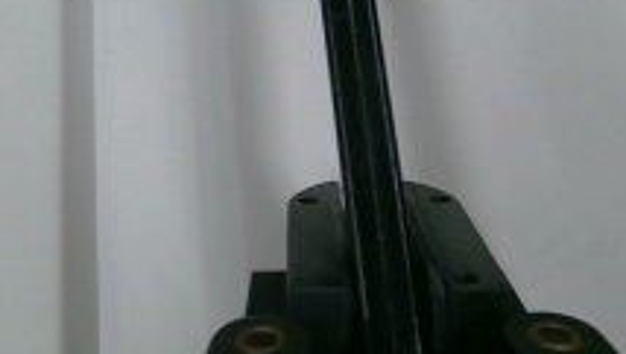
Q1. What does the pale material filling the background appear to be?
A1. White fabric, like a curtain

Q2. Is the point at [358, 59] less than 7 cm from the camera?
A2. no

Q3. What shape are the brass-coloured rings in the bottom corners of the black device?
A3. Round rings

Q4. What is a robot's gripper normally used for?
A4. Grasping and holding objects

